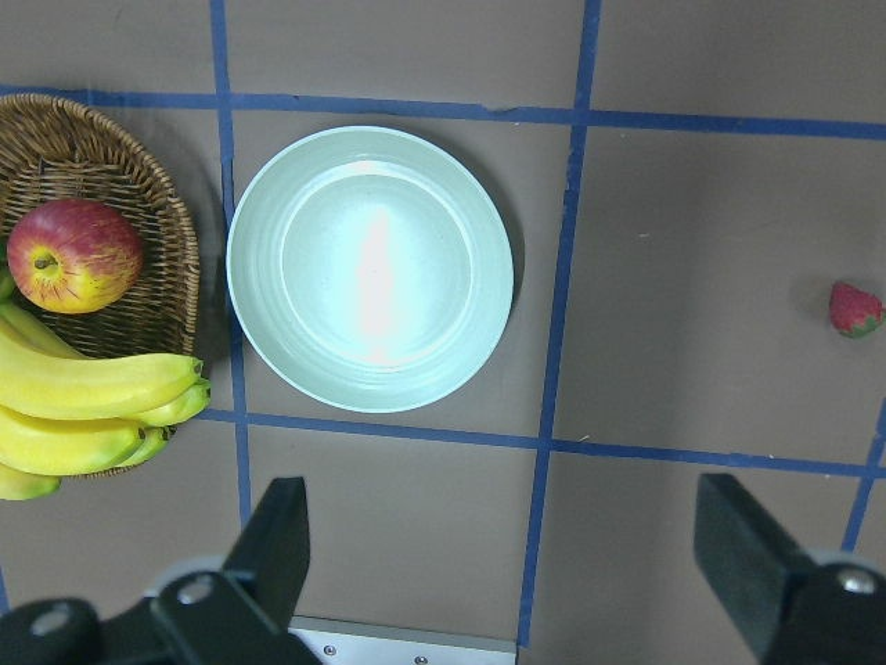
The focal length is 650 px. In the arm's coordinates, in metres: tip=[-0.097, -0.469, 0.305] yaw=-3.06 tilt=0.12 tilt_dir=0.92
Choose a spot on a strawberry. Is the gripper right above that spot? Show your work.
Strawberry: pixel (856, 311)
Spot straight below the gripper: (514, 259)
Error right in the image ≈ 0.219 m
Error up in the image ≈ -0.030 m
Image right, in the arm's axes = (cos(yaw), sin(yaw)) = (cos(-3.06), sin(-3.06)) = (-0.997, -0.082)
Image up, in the arm's axes = (-sin(yaw), cos(yaw)) = (0.082, -0.997)
Move = error right * image right + error up * image up = 0.219 * (-0.997, -0.082) + (-0.030) * (0.082, -0.997) = (-0.221, 0.012) m
Goal = tip + move = (-0.097, -0.469) + (-0.221, 0.012) = (-0.318, -0.457) m
Length of the move = sqrt((-0.221)^2 + 0.012^2) = 0.221 m
Lined up (within 0.02 m)? 0.221 >= 0.02, so no
